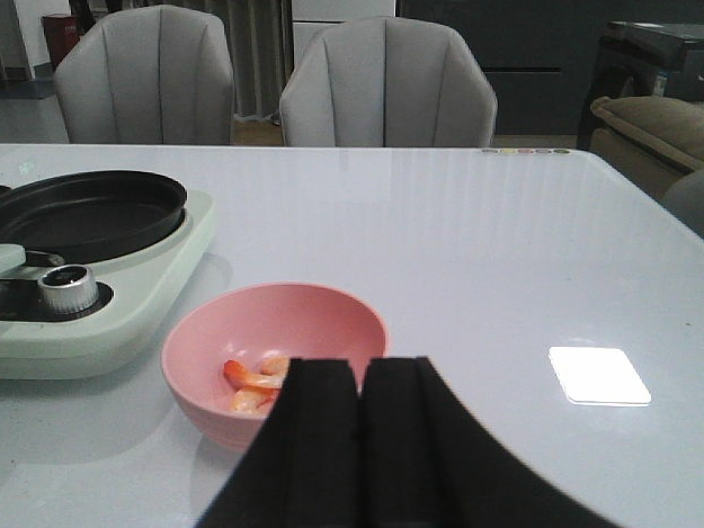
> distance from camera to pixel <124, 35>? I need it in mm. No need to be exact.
1499mm
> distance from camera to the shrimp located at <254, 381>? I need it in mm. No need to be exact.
358mm
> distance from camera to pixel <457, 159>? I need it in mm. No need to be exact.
877mm
